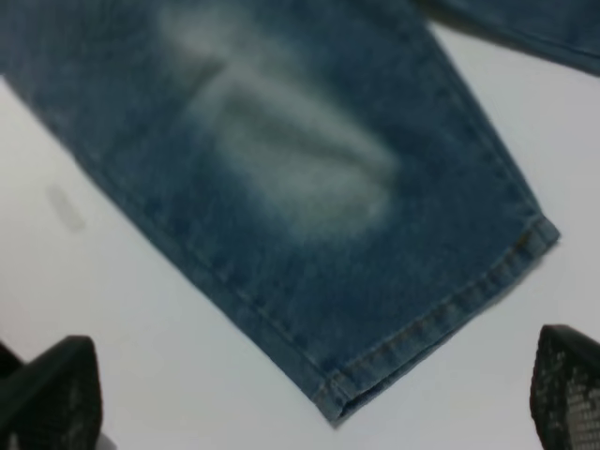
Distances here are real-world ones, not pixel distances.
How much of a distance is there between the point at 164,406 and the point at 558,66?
1.099 ft

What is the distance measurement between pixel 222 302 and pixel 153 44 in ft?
0.548

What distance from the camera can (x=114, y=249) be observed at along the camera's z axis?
346mm

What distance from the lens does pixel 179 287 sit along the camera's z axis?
34.8 cm

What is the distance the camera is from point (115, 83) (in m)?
0.357

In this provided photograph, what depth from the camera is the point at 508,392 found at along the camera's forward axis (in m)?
0.360

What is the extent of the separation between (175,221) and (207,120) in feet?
0.221

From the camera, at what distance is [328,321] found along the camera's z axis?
0.352 meters

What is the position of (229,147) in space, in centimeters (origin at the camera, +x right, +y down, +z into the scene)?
(-4.6, -5.0, 36.0)

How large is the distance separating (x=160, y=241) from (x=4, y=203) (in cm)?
9.4

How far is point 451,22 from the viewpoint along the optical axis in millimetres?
385

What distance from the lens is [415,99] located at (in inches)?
14.61

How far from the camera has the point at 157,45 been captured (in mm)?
361

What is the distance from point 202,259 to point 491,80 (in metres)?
0.223

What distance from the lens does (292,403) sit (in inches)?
13.66

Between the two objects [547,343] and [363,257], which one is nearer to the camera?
[547,343]

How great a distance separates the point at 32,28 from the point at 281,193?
0.182m

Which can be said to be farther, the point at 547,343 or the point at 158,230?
the point at 158,230

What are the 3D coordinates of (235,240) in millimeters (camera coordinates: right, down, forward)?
(-41, 9, 352)

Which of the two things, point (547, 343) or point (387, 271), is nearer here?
point (547, 343)

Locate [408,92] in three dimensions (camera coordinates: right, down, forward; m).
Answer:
(0.069, -0.087, 0.371)
